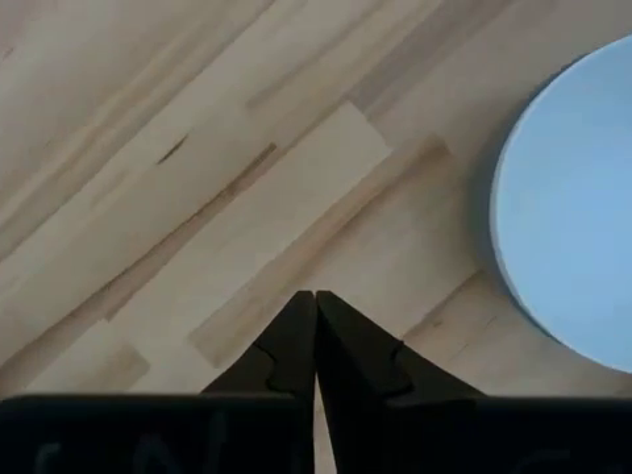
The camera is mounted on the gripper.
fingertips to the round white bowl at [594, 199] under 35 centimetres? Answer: yes
